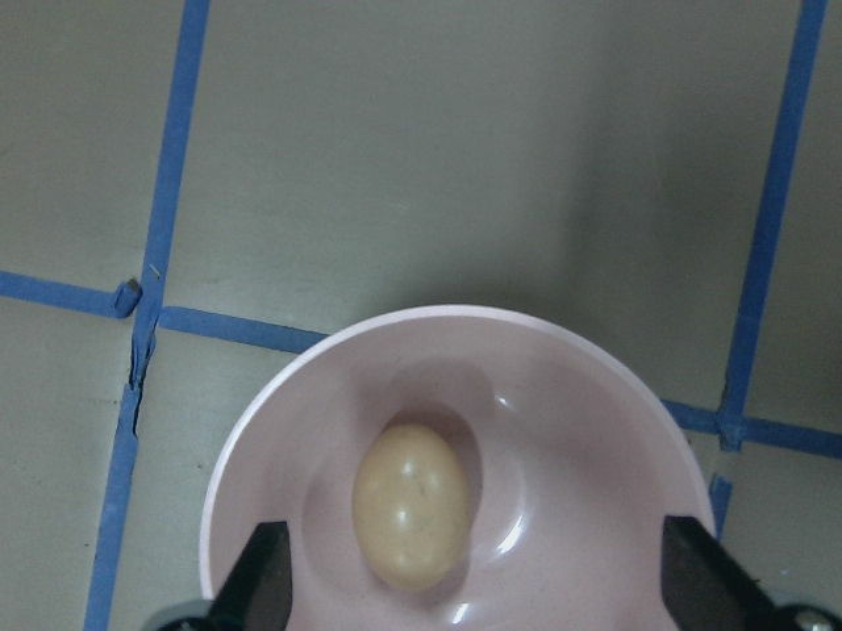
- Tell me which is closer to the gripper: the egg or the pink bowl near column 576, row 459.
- The egg.
